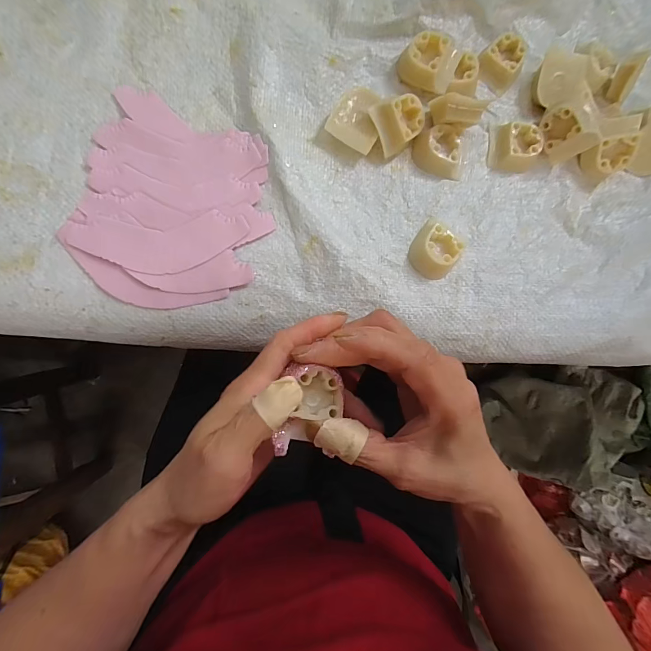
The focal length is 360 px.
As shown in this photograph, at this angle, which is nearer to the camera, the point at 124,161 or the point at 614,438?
the point at 124,161

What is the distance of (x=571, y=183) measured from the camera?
0.320 metres

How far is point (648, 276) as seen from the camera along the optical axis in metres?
0.309

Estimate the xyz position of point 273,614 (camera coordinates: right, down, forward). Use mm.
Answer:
(-33, 183, 227)

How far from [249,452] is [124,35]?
0.313 meters

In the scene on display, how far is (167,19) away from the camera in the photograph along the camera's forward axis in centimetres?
27.0

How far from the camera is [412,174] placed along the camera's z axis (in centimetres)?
29.9

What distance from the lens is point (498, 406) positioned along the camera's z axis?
0.952 metres

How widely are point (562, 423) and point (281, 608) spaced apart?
80.4 cm

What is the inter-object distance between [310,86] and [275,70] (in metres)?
0.029

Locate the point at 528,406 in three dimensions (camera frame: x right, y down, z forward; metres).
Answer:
(0.499, 0.200, 0.885)

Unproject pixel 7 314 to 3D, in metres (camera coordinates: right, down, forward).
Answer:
(-0.214, -0.007, 0.243)

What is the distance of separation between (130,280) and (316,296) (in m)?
0.131

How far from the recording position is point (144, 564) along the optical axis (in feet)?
0.665

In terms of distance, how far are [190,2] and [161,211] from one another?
16.3cm

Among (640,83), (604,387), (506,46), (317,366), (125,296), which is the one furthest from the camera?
(604,387)

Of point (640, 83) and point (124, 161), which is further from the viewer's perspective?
point (640, 83)

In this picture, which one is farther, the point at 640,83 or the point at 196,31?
the point at 640,83

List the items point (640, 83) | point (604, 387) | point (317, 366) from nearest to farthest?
point (317, 366) → point (640, 83) → point (604, 387)

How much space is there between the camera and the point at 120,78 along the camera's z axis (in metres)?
0.268

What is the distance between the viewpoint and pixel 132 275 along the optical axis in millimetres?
250

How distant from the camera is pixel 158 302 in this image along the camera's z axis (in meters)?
0.255

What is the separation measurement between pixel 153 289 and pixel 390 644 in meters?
0.271
